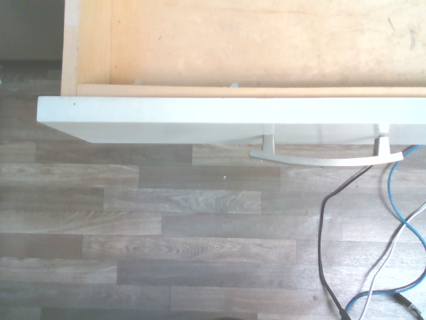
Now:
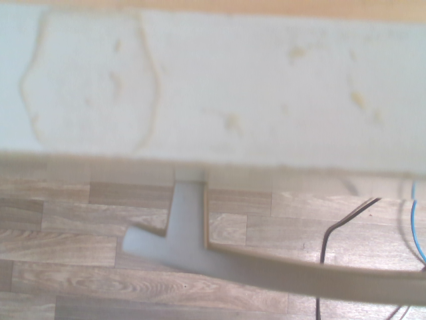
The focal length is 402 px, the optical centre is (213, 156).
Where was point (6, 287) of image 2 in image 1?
[78, 255]
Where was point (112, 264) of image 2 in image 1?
[160, 233]
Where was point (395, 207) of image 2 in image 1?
[376, 178]
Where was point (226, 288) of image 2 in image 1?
[248, 247]
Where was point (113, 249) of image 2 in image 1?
[159, 221]
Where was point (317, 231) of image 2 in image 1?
[316, 200]
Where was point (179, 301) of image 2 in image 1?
[212, 259]
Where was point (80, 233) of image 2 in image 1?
[133, 210]
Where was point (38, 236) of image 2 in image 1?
[101, 214]
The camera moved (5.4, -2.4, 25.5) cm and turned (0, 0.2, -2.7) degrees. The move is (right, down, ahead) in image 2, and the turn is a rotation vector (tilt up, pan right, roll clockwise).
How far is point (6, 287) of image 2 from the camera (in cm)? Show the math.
In image 1: (78, 255)
Lens distortion: small
Corrected for the turn = (78, 255) rotated by (0, -0.2, 2.7) degrees = (72, 249)
Shift in x = 72 - 6 = 66 px
Pixels from centre = 72 - 213 = -141 px
Depth = (focal length * move right - pixels from centre * move ahead) / shift = (402 * 5.4 - (-141) * 25.5) / 66 = (2170.8 - (-3595.5)) / 66 = 5766.3 / 66 = 87.4 cm
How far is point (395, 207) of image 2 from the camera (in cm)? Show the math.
In image 1: (376, 178)
Lens distortion: small
Corrected for the turn = (376, 178) rotated by (0, -0.2, 2.7) degrees = (373, 186)
Shift in x = 373 - 395 = -22 px
Pixels from centre = 373 - 213 = 160 px
Depth = (focal length * move right - pixels from centre * move ahead) / shift = (402 * 5.4 - 160 * 25.5) / (-22) = (2170.8 - 4080) / (-22) = -1909.2 / (-22) = 86.8 cm
